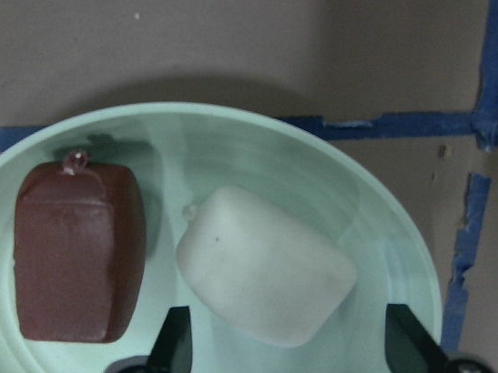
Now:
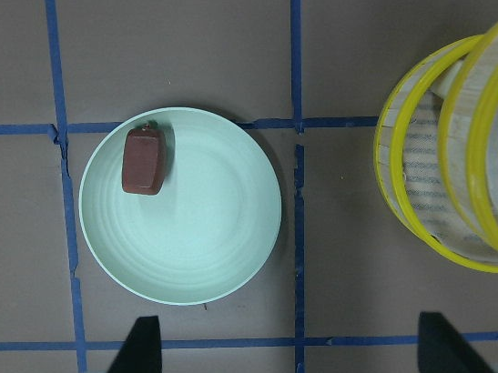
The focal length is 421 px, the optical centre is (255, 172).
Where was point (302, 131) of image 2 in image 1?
[495, 142]
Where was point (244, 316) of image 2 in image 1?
out of view
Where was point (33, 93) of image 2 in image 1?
out of view
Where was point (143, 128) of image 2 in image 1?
[68, 167]
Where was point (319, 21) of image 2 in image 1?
out of view
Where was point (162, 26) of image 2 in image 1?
out of view
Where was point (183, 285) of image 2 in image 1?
out of view
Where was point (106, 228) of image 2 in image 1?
[22, 365]
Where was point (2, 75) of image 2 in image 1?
out of view
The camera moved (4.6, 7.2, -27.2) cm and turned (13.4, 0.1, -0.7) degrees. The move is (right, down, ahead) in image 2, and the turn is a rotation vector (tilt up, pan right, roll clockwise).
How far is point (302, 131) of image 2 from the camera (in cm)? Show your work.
In image 1: (495, 142)
Lens distortion: small
With the camera's turn undone = (495, 142) rotated by (-13.4, -0.1, 0.7) degrees = (497, 244)
Parallax in x = 497 - 302 = 195 px
Pixels from centre = 497 - 255 = 242 px
Depth = (focal length · move right - pixels from centre · move ahead) / parallax = (421 · 4.6 - 242 · (-27.2)) / 195 = (1936.6 - (-6582.4)) / 195 = 8519 / 195 = 43.7 cm
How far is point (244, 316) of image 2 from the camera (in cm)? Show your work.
In image 1: out of view, so can't triangulate
Depth by eye ≈ 46.8 cm
